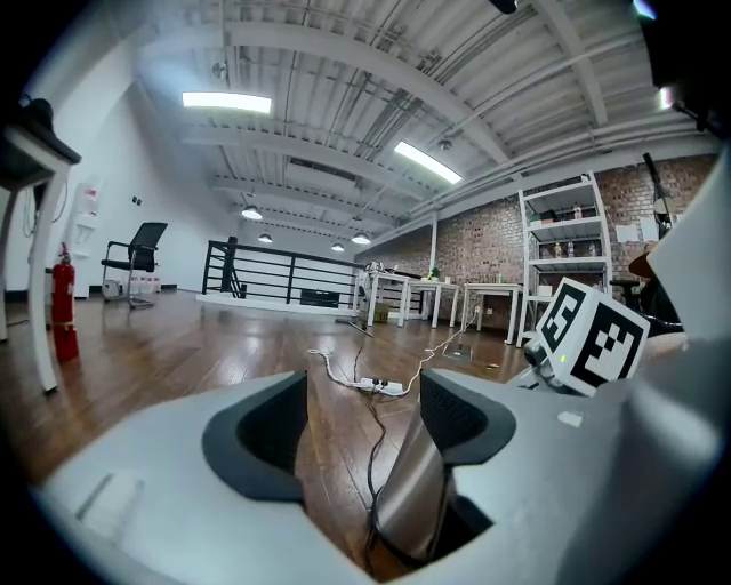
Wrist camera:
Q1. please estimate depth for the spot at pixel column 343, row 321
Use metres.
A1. 2.38 metres

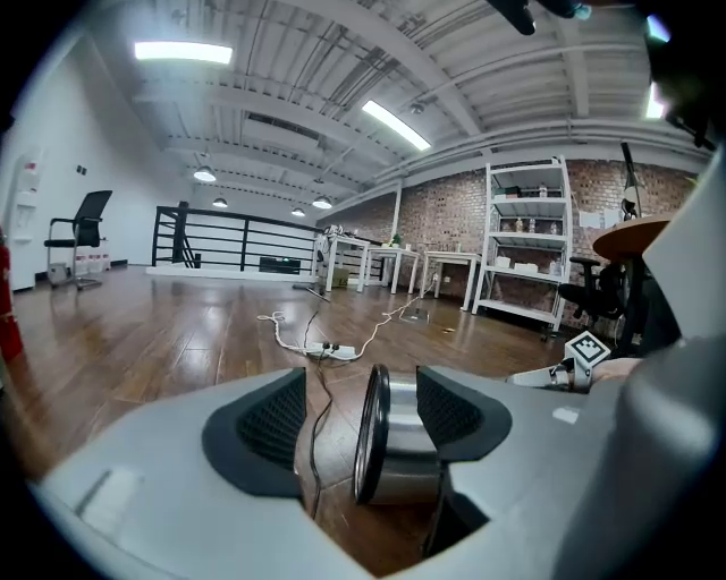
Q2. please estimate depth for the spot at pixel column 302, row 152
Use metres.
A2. 3.34 metres

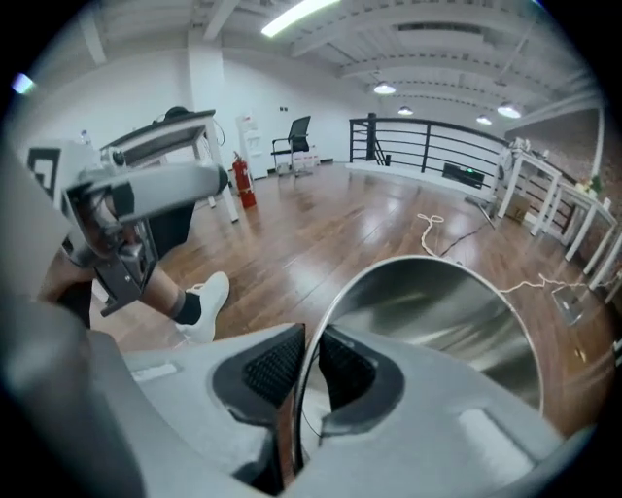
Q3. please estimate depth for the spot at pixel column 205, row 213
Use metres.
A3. 1.26 metres

